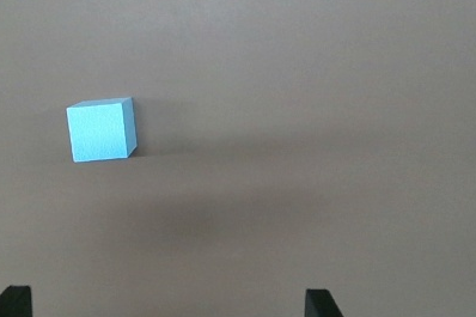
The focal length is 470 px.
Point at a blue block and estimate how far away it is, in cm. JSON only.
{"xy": [102, 130], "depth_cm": 49.6}
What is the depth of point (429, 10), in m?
0.512
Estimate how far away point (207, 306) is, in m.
0.589
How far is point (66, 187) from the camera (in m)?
0.565
